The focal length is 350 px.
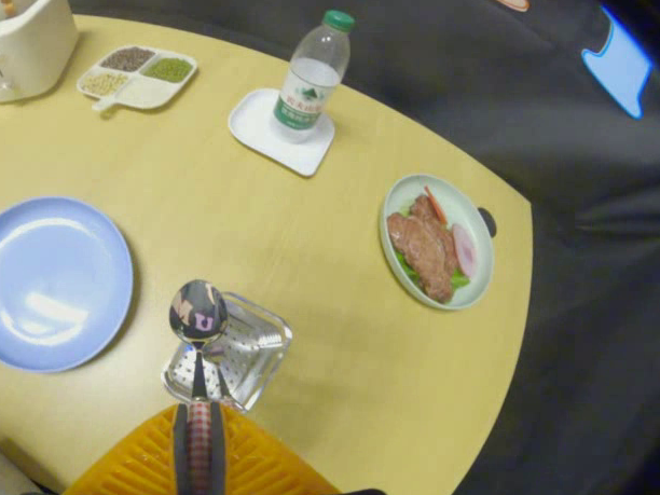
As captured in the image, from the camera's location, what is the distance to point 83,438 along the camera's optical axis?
0.245 meters

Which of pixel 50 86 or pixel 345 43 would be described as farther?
pixel 50 86

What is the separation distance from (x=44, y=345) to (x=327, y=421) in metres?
0.324

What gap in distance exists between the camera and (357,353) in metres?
0.396

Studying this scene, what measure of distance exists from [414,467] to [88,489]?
1.454ft

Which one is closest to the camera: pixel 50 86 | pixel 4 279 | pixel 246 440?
pixel 246 440

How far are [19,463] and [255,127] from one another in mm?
575

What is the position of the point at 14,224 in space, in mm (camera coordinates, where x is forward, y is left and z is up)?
(277, 342, 38)

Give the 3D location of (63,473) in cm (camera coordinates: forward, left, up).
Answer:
(21.6, 25.2, -28.1)

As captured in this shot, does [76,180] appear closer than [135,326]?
No

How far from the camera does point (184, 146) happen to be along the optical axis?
0.416 metres

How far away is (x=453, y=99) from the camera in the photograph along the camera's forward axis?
594 millimetres

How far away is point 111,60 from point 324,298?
0.526 meters

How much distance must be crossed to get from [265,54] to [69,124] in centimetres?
37.0

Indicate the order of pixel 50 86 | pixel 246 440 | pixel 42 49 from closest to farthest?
pixel 246 440, pixel 42 49, pixel 50 86

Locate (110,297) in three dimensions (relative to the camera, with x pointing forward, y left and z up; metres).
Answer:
(0.302, 0.217, -0.057)

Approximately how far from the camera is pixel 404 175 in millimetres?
526

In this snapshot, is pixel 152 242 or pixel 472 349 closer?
pixel 152 242

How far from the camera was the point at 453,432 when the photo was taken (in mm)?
407

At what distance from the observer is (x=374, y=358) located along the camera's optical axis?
1.315ft

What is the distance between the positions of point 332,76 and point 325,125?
0.456 feet

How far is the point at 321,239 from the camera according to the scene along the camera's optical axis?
1.416 ft

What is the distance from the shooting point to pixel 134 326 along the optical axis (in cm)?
31.4
